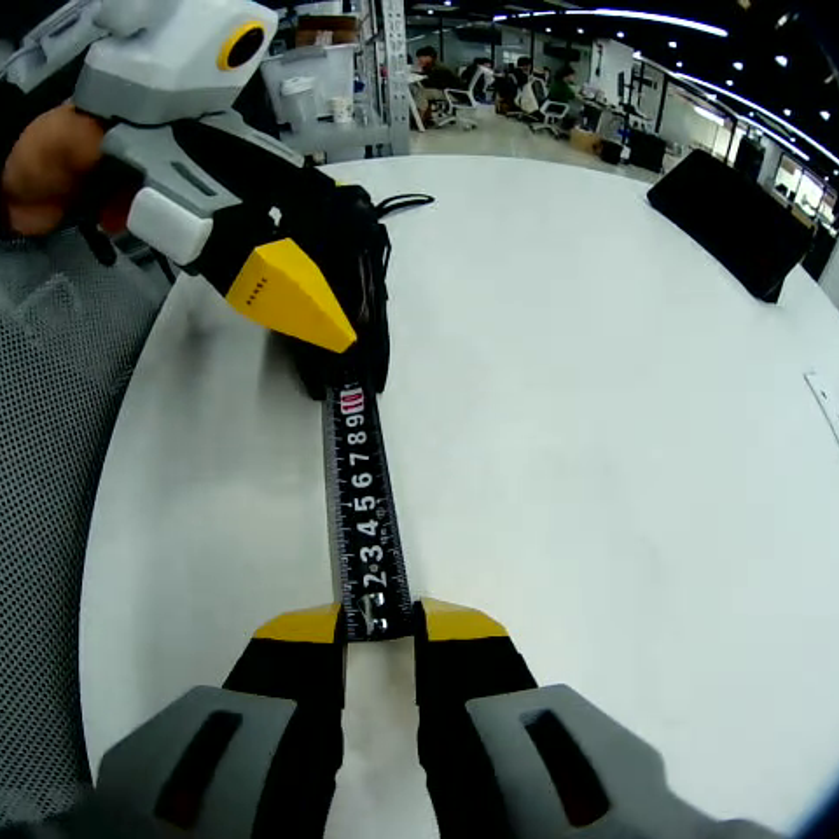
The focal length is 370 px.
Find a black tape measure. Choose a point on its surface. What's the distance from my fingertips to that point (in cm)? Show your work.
Where the fingertips would meet: pixel (379, 598), depth ≈ 12.5 cm
Black tape measure: pixel (367, 554), depth ≈ 12.5 cm
Ahead = object depth − fingertip depth = 12.5 − 12.5 = 0.0 cm
Right of the fingertips ≈ -0.4 cm
Down from the fingertips ≈ -1.7 cm
Total distance = √(ahead² + right² + down²) = √(0.0² + (-0.4)² + (-1.7)²) = 1.7 cm
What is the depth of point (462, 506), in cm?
14.6
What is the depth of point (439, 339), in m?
0.198
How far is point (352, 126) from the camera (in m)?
0.752
